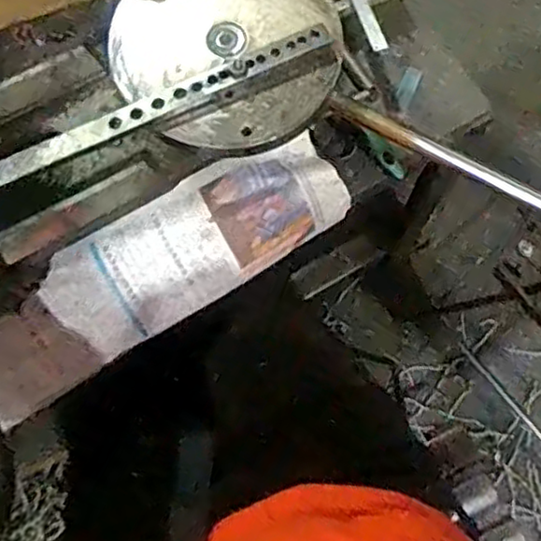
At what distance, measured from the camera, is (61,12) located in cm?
70.7

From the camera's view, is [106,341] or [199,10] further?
[106,341]

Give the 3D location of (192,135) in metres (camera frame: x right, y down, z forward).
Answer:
(-0.061, -0.108, 0.527)

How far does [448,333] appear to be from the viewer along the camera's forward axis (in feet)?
4.344

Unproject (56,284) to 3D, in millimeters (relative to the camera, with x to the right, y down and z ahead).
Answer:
(-185, 9, 615)

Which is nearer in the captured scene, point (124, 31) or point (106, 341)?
point (124, 31)

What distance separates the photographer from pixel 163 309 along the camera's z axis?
0.649 metres

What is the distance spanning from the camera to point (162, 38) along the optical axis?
1.780 ft

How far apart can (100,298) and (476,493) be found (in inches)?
17.08

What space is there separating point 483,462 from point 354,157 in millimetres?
867

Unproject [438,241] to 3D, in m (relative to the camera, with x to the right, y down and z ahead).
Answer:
(0.347, -0.061, 1.353)

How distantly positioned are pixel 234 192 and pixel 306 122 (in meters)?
0.112

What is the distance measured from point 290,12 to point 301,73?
6.1cm

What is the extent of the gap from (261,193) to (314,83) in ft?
0.412

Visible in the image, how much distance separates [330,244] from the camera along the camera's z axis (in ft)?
3.915

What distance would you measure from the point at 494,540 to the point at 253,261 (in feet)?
1.213

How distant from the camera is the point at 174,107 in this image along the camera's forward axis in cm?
52.2

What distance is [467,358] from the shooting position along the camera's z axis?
1325mm

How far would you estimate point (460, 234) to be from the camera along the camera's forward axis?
53.26 inches

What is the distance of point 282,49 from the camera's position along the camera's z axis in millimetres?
523
